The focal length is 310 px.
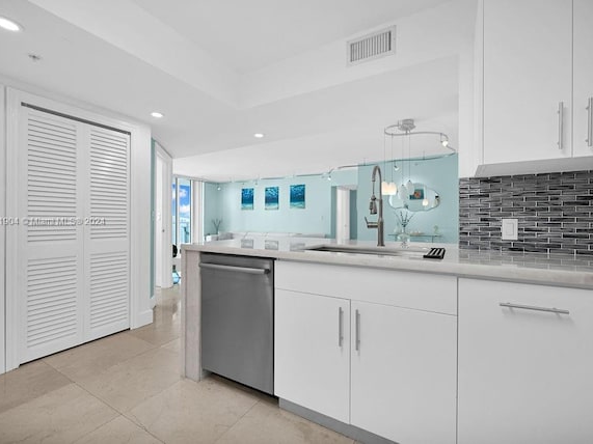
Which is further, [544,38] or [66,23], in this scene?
[66,23]

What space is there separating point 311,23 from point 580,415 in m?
2.40

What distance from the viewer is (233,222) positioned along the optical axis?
1036 cm

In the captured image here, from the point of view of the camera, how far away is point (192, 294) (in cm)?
205

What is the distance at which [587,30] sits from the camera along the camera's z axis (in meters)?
1.17

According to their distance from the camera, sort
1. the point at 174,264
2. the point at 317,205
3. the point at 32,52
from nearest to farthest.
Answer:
the point at 32,52
the point at 174,264
the point at 317,205

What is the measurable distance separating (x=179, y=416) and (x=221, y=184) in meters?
9.45

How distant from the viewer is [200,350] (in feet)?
6.68

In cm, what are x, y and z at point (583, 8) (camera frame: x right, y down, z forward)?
(112, -83, 118)

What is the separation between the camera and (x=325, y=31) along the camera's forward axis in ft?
7.02

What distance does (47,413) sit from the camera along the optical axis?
5.74 ft

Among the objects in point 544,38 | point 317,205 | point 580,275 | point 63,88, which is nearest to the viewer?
point 580,275

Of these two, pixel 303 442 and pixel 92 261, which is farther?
pixel 92 261

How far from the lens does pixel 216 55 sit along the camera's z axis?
8.15ft

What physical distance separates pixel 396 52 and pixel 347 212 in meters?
7.68

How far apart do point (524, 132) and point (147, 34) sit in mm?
2206

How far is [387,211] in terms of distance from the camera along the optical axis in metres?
6.88

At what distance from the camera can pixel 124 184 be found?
3027mm

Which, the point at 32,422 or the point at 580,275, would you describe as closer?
the point at 580,275

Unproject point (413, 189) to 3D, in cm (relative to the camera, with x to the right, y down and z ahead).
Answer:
(239, -67, 621)

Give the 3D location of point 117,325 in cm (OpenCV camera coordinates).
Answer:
(-173, 100, 300)

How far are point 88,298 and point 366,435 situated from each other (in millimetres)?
2559

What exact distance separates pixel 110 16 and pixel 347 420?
8.25 feet
